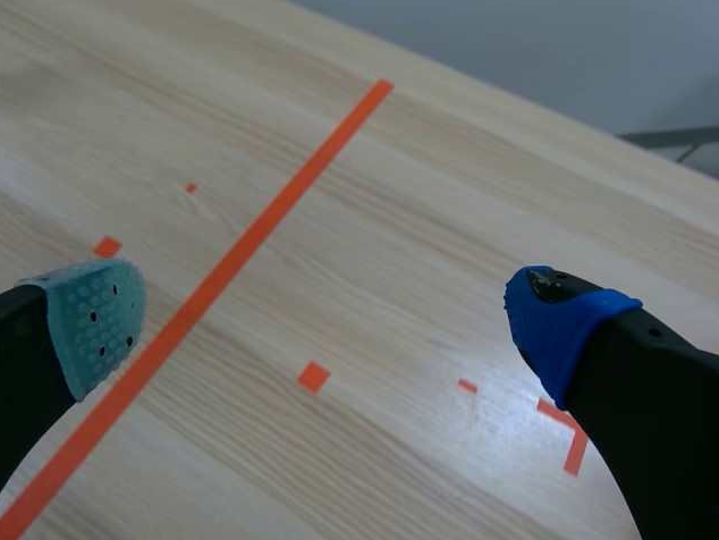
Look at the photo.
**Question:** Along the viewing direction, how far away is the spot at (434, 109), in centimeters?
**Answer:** 48.5 cm.

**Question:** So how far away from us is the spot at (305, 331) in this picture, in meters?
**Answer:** That's 0.361 m.

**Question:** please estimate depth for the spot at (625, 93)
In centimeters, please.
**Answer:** The camera is 121.9 cm from the spot at (625, 93).

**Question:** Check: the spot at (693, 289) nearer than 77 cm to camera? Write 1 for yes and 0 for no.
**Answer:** 1

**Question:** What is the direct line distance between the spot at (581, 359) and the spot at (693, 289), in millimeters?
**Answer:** About 402 mm.

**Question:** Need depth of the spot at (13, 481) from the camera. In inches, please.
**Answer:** Roughly 11.9 in from the viewpoint.

